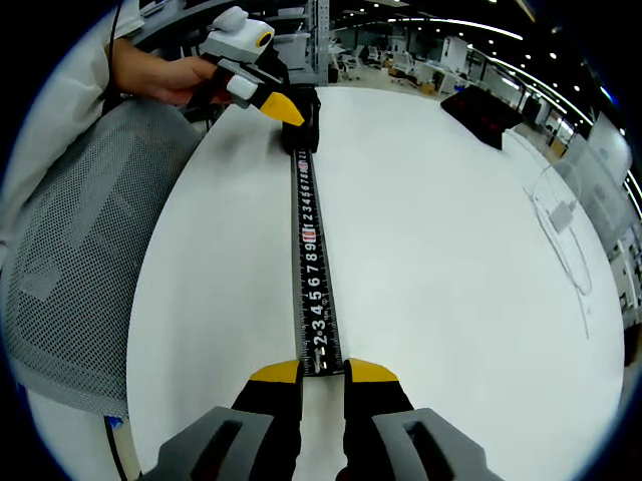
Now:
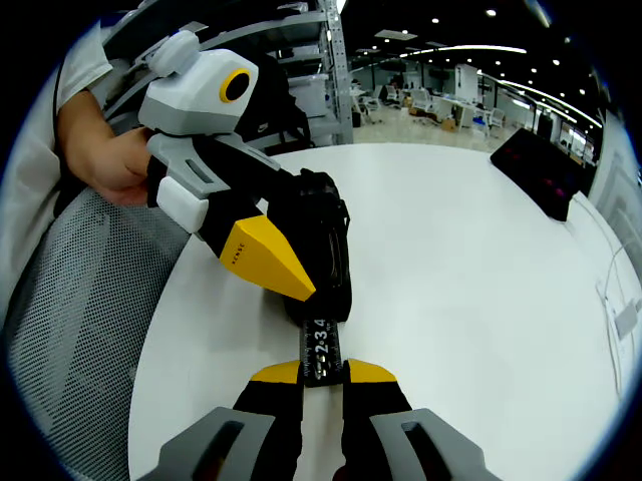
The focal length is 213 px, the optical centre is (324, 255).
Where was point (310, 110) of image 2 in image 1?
[290, 63]
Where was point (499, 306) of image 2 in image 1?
[418, 160]
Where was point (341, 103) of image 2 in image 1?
[319, 59]
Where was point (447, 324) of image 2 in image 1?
[379, 159]
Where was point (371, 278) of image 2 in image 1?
[333, 140]
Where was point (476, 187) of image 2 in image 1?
[418, 115]
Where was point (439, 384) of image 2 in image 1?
[375, 180]
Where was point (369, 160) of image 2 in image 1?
[338, 95]
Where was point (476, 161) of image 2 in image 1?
[429, 106]
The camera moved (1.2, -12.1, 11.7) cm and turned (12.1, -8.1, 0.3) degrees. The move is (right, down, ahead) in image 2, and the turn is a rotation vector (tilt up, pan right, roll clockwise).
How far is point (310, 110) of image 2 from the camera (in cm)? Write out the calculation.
Match in image 1: (290, 63)
Lens distortion: too large to triangulate
Estimated depth ≈ 91.5 cm
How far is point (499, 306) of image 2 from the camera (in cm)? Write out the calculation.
Match in image 1: (418, 160)
Lens distortion: too large to triangulate
Estimated depth ≈ 13.3 cm
